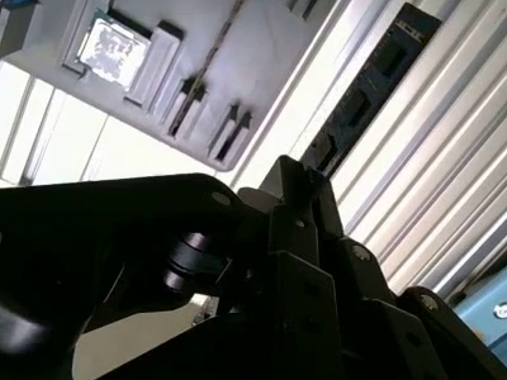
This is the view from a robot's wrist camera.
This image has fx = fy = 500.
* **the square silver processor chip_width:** 36 millimeters
